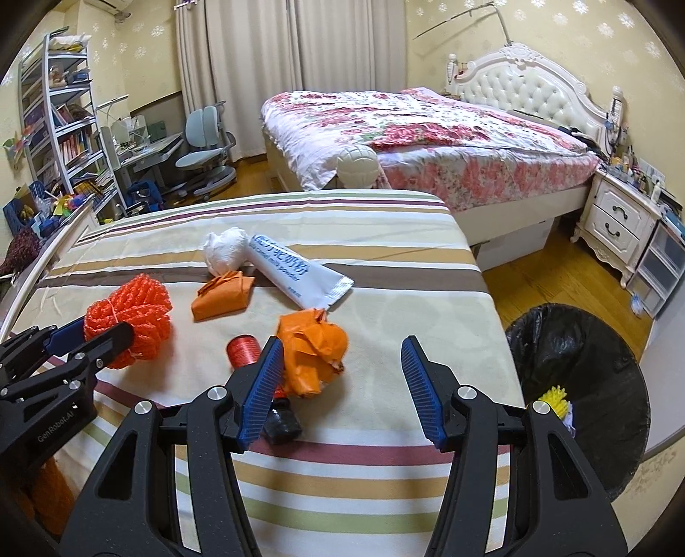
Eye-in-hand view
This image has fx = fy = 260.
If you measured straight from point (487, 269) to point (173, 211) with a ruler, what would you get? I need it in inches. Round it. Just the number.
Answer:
49
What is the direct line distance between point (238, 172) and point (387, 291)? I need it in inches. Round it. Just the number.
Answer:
104
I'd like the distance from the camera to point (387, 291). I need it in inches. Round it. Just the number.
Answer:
8
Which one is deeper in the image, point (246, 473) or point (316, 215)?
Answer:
point (316, 215)
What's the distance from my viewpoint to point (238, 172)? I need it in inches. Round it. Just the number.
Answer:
94
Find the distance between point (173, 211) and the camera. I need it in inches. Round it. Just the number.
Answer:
15
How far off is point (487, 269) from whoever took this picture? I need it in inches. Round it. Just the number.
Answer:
44
